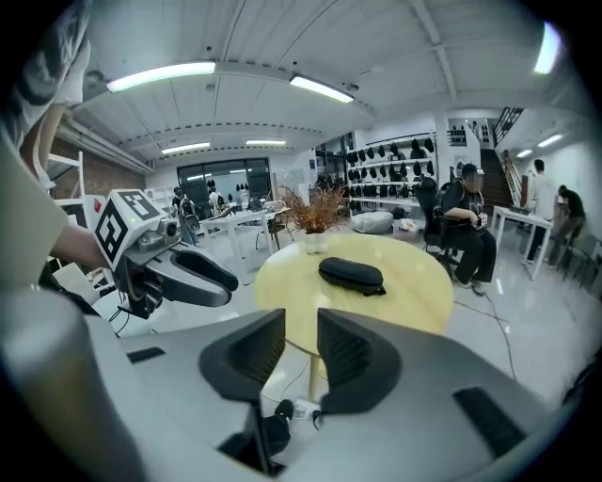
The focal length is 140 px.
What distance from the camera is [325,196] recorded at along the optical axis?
0.445 metres

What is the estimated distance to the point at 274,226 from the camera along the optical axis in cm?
233.9

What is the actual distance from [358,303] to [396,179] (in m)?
3.087

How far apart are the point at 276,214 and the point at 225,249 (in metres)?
1.402

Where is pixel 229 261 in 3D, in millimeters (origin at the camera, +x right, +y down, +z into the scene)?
(-1179, 387, 2195)

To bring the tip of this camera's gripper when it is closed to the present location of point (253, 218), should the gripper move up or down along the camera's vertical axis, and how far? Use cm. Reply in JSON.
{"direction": "up", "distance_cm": 27.8}

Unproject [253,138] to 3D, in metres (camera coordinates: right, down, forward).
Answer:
(-1.433, -3.005, 3.659)

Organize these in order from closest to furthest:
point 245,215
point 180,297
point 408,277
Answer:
point 180,297 < point 408,277 < point 245,215

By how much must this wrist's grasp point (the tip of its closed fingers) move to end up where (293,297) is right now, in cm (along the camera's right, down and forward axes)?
(-1.0, 8.9, 21.8)

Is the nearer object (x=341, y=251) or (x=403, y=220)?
(x=341, y=251)

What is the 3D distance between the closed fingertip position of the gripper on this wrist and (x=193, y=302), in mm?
110

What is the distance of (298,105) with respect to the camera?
237.2 centimetres

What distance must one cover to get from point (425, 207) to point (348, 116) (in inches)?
123.15

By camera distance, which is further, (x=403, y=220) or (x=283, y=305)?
(x=403, y=220)

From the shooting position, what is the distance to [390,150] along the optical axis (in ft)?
7.362

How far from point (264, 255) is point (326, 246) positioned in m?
1.959

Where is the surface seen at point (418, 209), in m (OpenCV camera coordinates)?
(2.671, -0.650, 2.650)

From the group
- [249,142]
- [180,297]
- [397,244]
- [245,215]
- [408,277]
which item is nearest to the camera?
[180,297]

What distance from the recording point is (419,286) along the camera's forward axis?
28.4 cm

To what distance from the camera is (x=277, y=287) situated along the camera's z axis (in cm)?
36.6

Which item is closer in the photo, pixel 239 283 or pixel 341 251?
pixel 341 251

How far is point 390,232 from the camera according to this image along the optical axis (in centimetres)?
259.4

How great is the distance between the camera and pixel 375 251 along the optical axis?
49.2cm

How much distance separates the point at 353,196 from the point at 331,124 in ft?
7.239

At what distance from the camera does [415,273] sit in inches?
13.17

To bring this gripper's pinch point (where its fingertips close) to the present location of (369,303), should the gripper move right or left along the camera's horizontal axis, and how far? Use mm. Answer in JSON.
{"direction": "right", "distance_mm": 155}

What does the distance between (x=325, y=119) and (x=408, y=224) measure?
10.623 feet
